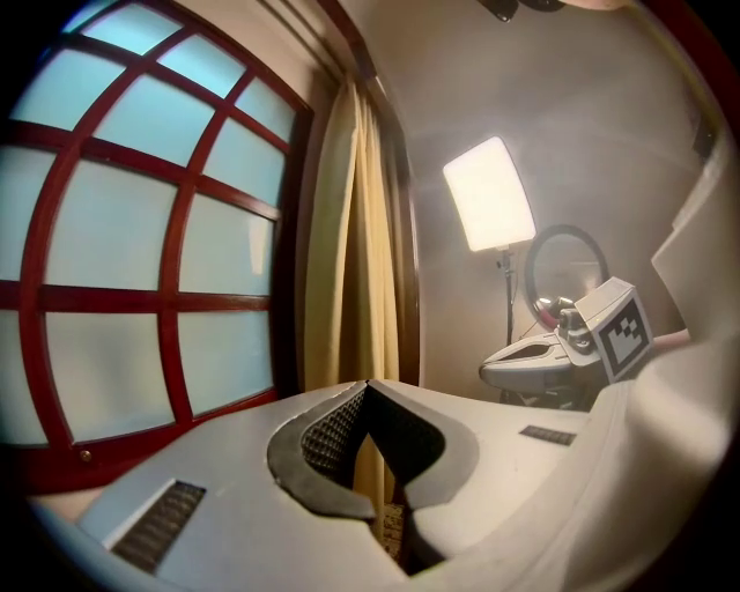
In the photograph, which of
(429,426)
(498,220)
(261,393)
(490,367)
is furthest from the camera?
(498,220)

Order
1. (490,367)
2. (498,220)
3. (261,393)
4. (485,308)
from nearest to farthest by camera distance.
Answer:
(490,367), (261,393), (498,220), (485,308)

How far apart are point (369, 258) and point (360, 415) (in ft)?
1.385

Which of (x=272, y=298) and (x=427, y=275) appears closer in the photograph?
(x=272, y=298)

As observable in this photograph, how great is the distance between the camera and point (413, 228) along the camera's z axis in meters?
0.751

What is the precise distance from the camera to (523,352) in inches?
7.06

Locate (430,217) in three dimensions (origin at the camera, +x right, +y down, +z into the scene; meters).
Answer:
(0.444, -0.531, 1.158)

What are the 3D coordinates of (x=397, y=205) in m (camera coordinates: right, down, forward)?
(0.140, -0.427, 0.800)

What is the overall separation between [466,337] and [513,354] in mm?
1077

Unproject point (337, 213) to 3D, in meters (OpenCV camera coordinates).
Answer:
(-0.089, -0.222, 0.465)

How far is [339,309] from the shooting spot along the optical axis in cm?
45.3

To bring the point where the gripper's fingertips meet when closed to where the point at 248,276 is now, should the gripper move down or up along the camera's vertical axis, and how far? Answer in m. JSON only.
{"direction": "up", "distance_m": 0.091}

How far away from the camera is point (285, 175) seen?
0.474 metres

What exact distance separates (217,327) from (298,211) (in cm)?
42.1

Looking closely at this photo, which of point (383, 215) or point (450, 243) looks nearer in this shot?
point (383, 215)

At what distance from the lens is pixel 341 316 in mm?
476

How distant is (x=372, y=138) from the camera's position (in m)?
0.644

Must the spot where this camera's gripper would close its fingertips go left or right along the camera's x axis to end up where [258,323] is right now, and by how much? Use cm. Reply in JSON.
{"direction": "left", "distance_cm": 29.4}

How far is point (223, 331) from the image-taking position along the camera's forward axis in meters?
0.322

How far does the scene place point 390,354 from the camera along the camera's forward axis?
0.690 metres

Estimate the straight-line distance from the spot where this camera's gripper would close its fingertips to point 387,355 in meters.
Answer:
0.615

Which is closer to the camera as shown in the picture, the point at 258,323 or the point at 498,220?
the point at 258,323

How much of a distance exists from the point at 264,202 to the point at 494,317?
1.378 metres

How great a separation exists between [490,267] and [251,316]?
4.361 feet

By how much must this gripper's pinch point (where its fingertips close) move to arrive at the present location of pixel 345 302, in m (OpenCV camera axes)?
(-0.074, -0.024, 0.374)

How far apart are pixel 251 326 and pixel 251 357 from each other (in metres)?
0.080

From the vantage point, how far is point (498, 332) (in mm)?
1027
